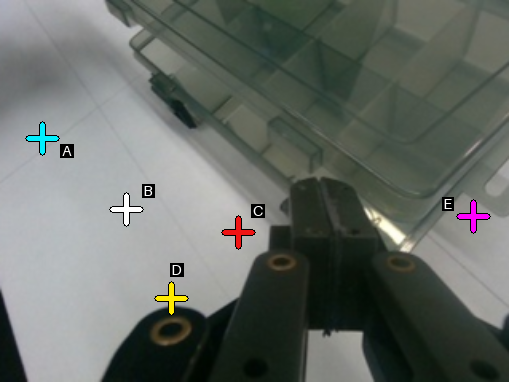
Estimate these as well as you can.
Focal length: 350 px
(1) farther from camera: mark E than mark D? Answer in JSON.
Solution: {"value": false}
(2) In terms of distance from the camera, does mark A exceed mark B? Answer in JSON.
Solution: {"value": true}
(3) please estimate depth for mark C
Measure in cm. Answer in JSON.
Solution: {"value_cm": 18.8}
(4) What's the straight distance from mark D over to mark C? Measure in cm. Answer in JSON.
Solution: {"value_cm": 4.8}
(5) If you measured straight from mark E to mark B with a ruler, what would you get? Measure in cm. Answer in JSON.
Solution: {"value_cm": 19.1}
